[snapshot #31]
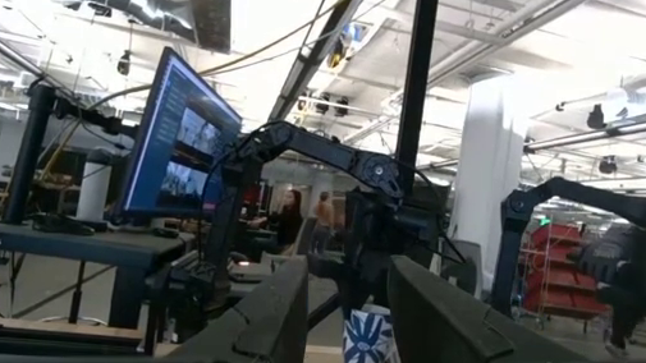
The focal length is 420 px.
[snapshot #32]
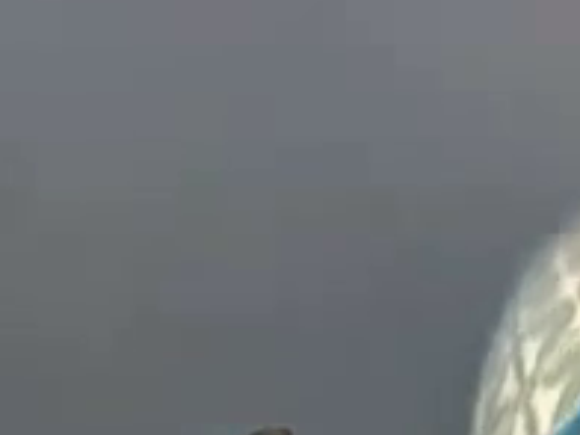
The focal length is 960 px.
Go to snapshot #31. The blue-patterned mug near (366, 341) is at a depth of 0.65 m.
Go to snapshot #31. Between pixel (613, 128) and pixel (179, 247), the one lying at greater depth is pixel (613, 128).
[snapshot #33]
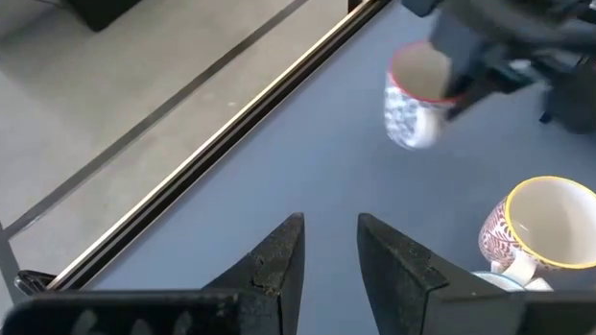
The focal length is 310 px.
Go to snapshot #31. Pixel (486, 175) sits 3.60 m from the camera.
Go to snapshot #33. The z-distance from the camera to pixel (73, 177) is 1.73 m.
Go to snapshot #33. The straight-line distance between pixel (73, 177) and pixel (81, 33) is 1.29 m.
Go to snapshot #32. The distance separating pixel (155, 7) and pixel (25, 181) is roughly 0.04 m.
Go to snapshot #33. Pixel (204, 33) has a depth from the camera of 2.12 m.
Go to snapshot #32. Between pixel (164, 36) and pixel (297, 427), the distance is 0.08 m.
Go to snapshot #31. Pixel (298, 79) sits 3.30 m from the camera.
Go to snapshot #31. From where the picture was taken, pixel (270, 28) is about 3.63 m away.
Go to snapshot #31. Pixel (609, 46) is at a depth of 3.28 m.
